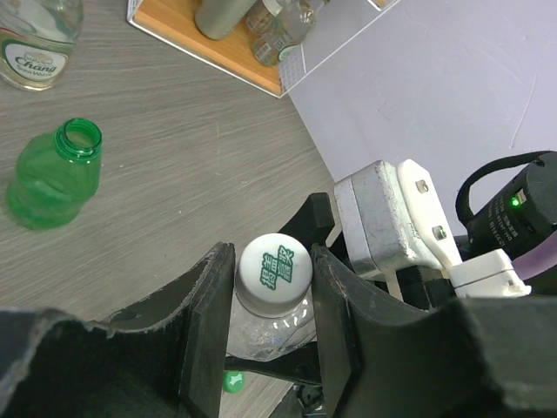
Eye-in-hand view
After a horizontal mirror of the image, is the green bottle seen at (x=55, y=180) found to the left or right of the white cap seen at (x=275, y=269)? right
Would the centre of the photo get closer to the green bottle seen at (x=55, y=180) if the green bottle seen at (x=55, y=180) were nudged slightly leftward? no
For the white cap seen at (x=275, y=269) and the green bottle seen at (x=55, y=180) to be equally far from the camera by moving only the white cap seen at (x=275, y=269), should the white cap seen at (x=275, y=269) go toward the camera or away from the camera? away from the camera
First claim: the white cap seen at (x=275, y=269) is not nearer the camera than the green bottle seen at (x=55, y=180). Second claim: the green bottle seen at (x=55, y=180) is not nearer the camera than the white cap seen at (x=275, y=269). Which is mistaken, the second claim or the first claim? the first claim
